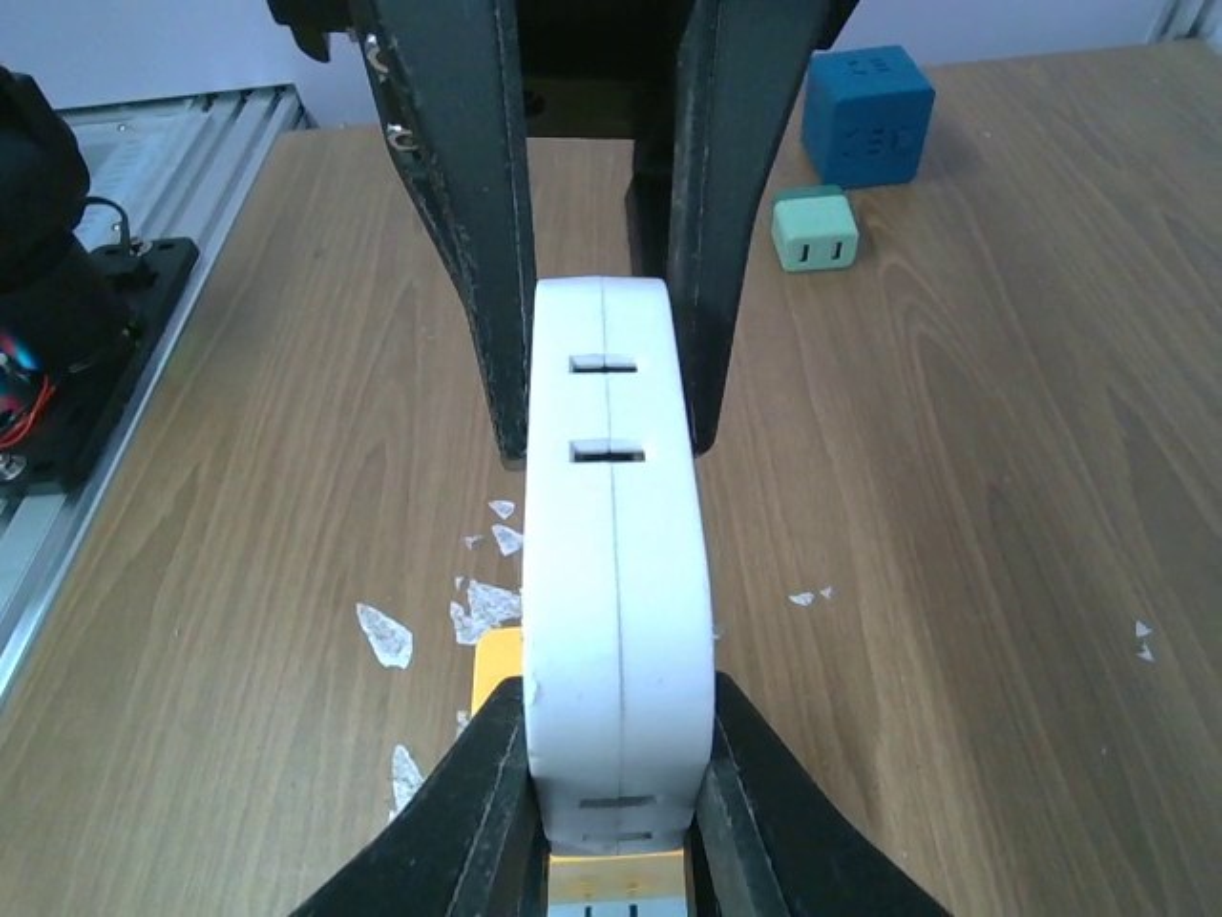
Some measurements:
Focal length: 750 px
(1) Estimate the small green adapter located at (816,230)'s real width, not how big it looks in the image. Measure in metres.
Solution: Something like 0.046 m.
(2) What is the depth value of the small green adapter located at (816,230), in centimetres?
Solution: It's 40.2 cm away.
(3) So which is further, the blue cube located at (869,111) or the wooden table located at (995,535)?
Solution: I'd go with the blue cube.
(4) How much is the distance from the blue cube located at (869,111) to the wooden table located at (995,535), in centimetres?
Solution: I'd say 26.2 cm.
